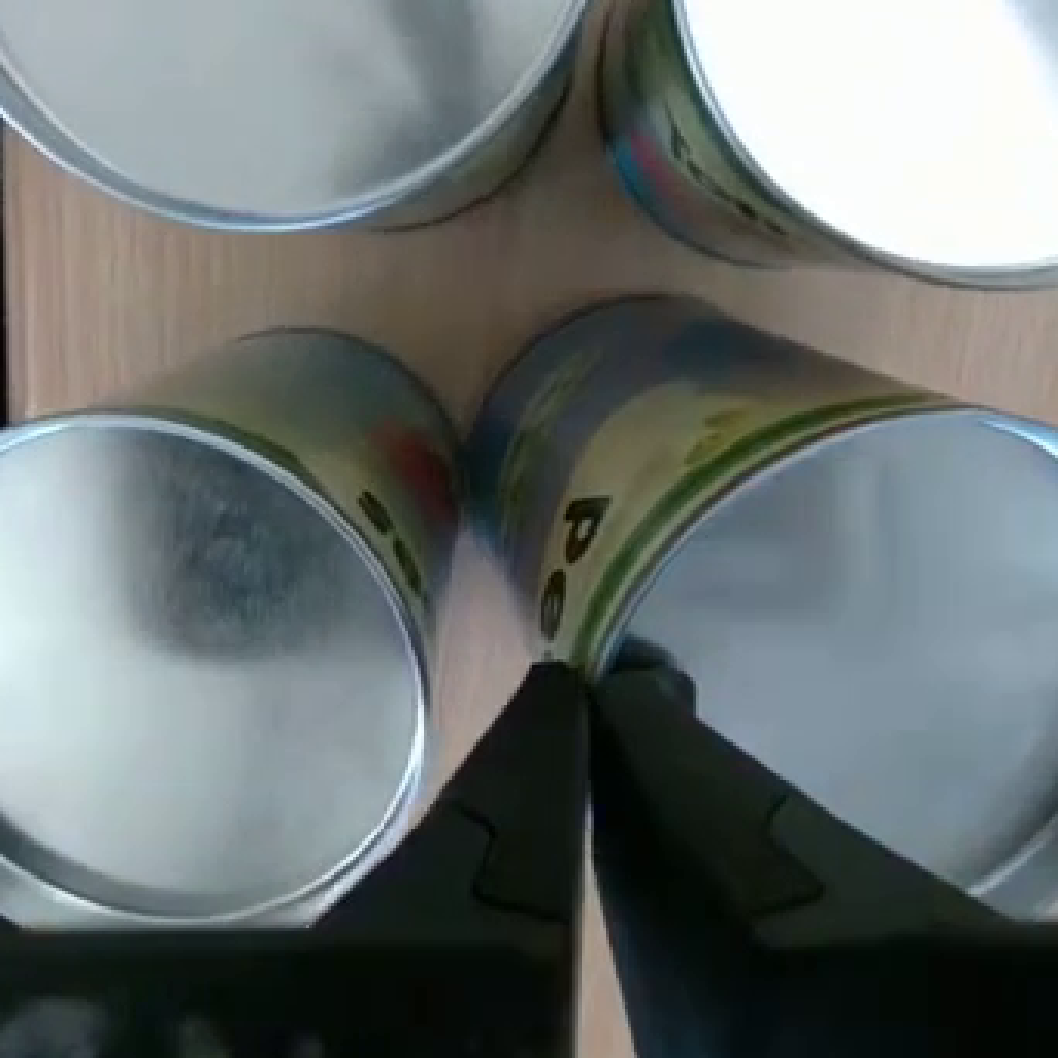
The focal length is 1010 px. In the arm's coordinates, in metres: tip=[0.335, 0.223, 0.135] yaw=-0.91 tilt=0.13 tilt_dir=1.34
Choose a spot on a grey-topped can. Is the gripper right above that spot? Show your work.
Grey-topped can: at (267, 109)
Going straight down, the gripper lands at: (581, 695)
Offset right in the picture ≈ -0.033 m
Offset up in the picture ≈ 0.062 m
Picture right, in the arm's axes = (cos(yaw), sin(yaw)) = (cos(-0.91), sin(-0.91)) = (0.614, -0.790)
Picture up, in the arm's axes = (-sin(yaw), cos(yaw)) = (0.790, 0.614)
Move = offset right · picture right + offset up · picture up = -0.033 · (0.614, -0.790) + 0.062 · (0.790, 0.614) = (0.029, 0.064) m
New position = tip + move = (0.335, 0.223) + (0.029, 0.064) = (0.364, 0.287) m
Length of the move = √(0.029² + 0.064²) = 0.070 m
Lined up (within 0.02 m)? 0.070 ≥ 0.02, so no
